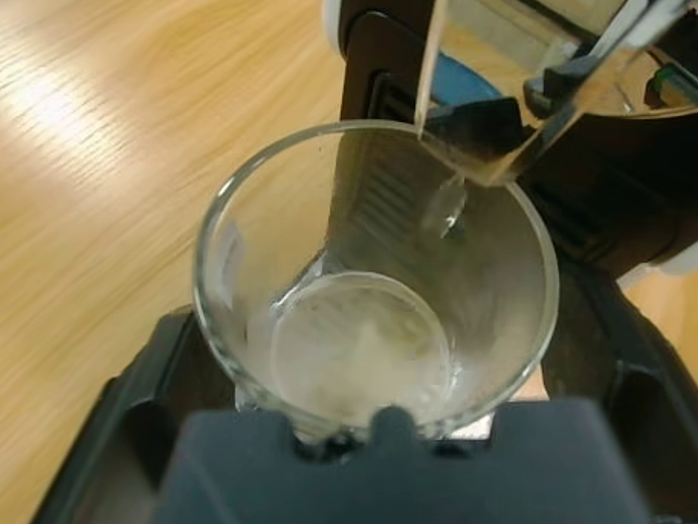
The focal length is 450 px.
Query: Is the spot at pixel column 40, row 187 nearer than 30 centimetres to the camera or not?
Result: yes
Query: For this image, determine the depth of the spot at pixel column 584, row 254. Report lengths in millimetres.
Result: 108 millimetres
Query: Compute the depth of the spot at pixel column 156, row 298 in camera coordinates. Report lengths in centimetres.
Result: 19.5 centimetres
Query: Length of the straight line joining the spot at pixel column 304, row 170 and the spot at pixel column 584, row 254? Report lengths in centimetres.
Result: 6.9 centimetres
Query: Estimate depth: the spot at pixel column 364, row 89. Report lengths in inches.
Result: 4.7 inches
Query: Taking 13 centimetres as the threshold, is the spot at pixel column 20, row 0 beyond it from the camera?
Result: yes
